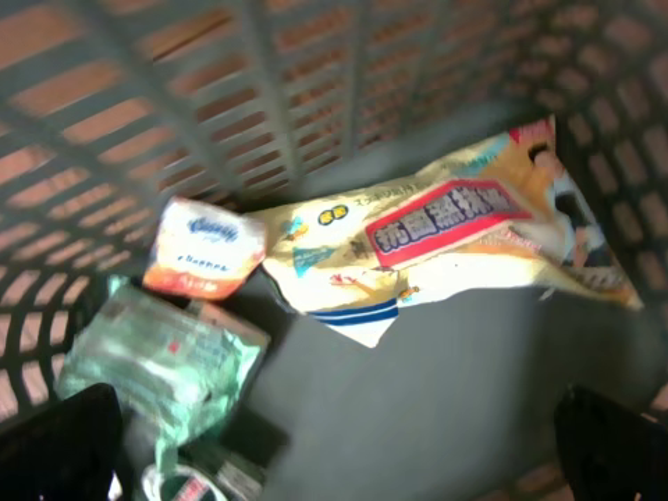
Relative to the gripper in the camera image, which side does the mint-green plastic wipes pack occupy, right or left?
left

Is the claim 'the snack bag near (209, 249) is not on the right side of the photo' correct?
yes

